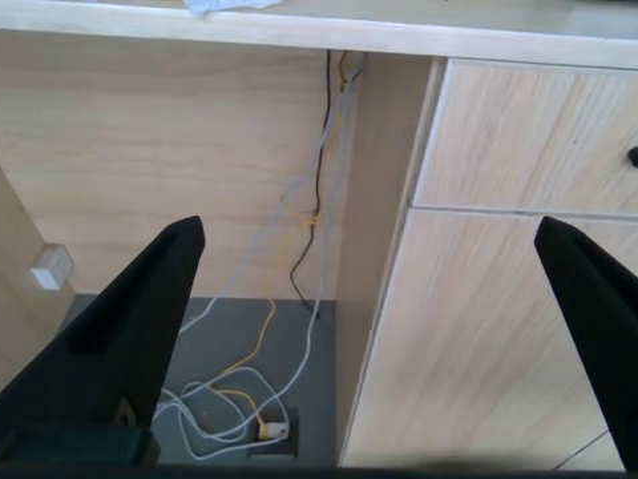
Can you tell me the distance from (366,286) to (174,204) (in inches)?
23.08

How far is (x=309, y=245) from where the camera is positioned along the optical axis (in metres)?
1.08

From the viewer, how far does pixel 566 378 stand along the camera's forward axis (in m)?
0.60

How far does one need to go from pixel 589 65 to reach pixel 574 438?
2.367 feet

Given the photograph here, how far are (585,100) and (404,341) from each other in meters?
0.34

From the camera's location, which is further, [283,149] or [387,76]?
[283,149]

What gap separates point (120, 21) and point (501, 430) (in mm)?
776

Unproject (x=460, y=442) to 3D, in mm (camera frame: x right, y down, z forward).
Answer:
(255, 366, 759)

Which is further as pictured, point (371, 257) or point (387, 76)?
point (371, 257)

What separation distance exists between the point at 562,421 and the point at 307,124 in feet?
2.27

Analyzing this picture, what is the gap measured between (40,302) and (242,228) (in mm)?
529

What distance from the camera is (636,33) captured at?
274 mm

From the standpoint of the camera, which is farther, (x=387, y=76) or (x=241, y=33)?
(x=387, y=76)

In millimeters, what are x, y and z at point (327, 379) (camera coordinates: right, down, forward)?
(24, 359, 1093)

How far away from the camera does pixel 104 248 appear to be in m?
1.12

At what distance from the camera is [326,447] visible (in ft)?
3.27

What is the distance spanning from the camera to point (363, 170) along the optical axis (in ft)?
2.19

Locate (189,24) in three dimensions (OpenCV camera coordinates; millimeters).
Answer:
(-79, -132, 275)

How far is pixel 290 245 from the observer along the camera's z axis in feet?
3.54

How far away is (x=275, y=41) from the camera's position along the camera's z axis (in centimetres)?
28.3

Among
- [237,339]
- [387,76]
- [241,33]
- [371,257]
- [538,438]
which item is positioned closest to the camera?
[241,33]

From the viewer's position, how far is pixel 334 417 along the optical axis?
103.9cm

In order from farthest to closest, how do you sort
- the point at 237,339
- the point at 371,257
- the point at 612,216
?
the point at 237,339
the point at 371,257
the point at 612,216
